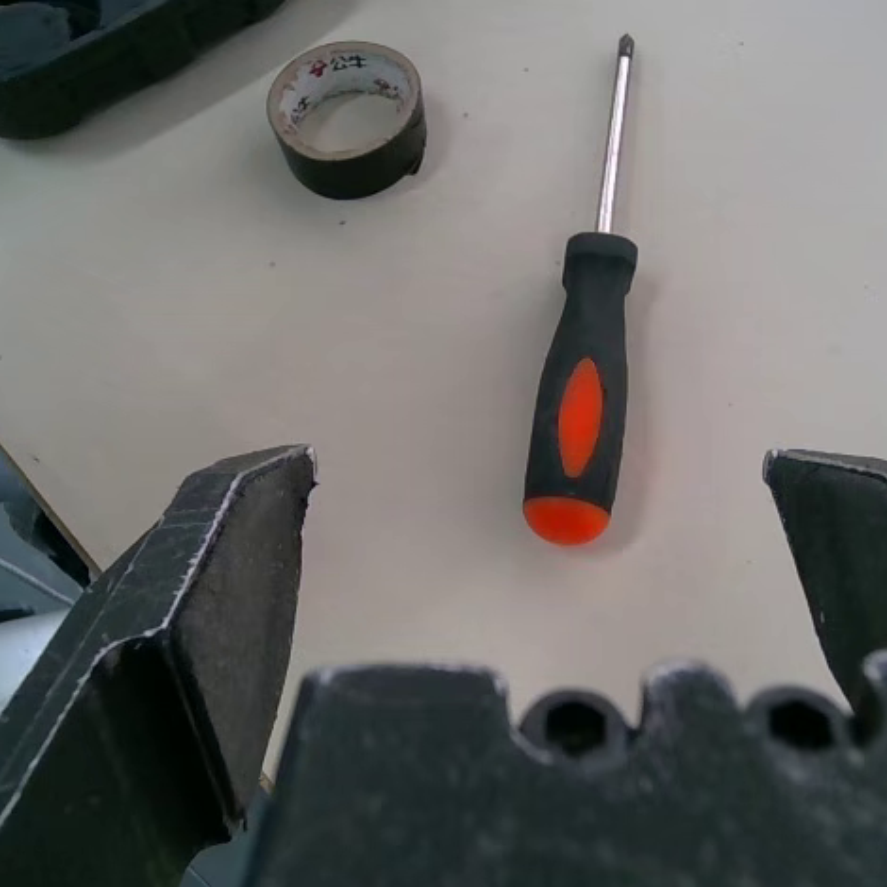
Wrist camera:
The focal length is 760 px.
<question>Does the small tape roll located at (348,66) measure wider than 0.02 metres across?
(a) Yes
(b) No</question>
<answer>(a)</answer>
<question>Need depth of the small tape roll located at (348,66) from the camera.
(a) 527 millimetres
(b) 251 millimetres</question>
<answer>(b)</answer>
